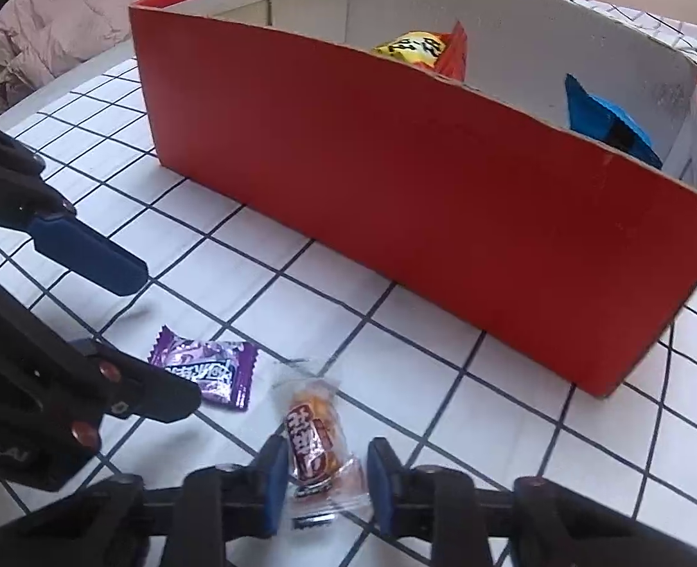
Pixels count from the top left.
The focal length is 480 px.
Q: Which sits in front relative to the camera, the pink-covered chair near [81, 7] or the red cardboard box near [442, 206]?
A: The red cardboard box
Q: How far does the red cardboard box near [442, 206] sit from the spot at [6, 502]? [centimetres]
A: About 20.6 centimetres
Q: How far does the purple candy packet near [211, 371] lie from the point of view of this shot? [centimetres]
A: About 17.8 centimetres
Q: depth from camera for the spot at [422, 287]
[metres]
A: About 0.214 metres
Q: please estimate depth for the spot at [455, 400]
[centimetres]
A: About 18.5 centimetres
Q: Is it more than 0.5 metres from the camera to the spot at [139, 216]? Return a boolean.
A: False
